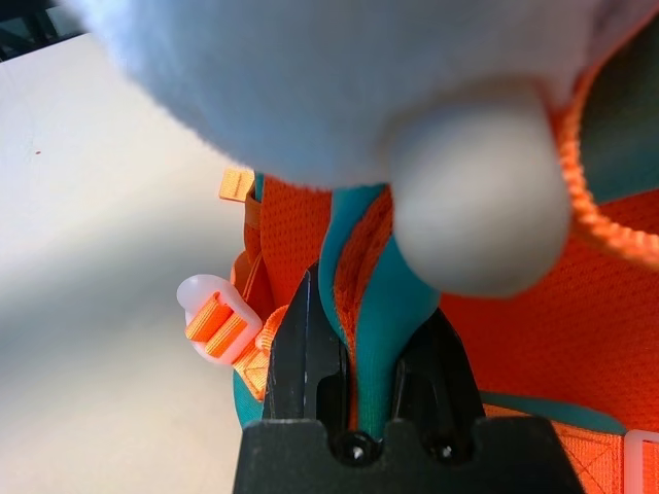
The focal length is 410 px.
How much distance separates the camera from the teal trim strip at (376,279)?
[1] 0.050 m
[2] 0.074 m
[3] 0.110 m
2
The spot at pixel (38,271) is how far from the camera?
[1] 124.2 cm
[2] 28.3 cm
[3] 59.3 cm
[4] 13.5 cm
2
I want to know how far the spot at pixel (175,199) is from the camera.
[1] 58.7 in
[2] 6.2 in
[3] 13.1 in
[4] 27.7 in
3
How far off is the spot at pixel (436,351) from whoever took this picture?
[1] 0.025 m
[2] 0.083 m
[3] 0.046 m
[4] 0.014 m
2
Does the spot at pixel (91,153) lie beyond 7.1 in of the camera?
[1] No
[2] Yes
2
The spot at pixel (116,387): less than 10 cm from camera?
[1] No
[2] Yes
1
